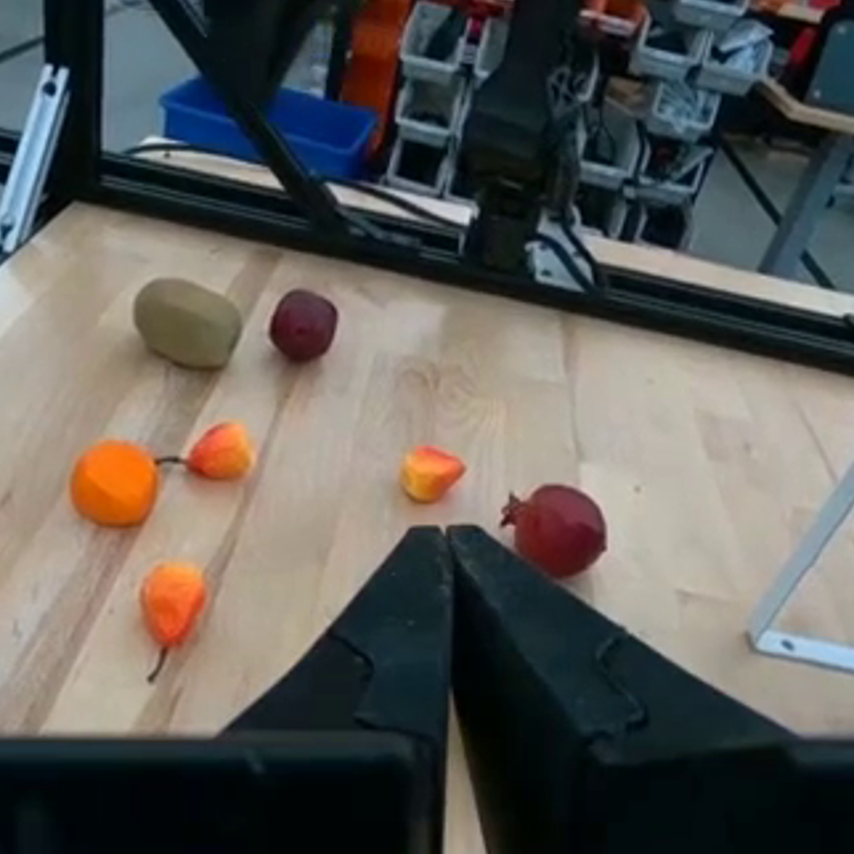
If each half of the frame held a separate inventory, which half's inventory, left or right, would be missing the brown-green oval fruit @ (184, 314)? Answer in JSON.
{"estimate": "right"}
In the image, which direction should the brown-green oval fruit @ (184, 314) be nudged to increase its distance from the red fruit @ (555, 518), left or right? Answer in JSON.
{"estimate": "left"}
